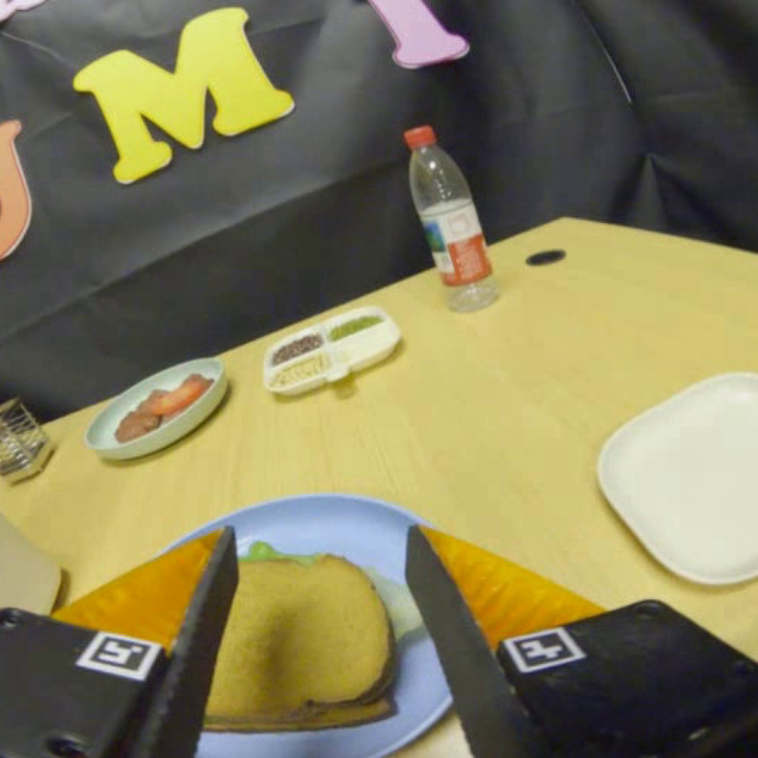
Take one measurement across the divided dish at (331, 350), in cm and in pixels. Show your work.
Physical span: about 16.5 cm
Opposite edges: (262, 379), (396, 324)
Span in the image = sqrt((396 - 262)^2 + (379 - 324)^2) = 145 px
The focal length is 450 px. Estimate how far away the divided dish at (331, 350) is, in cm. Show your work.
Depth = focal length * physical span / span in the image = 450 * 16.5 / 145 = 51.2 cm
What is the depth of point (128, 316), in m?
0.777
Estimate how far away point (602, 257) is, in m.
0.478
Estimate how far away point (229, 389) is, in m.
0.545
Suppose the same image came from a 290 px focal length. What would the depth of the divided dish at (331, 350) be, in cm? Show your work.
Depth = focal length * physical span / span in the image = 290 * 16.5 / 145 = 33.0 cm
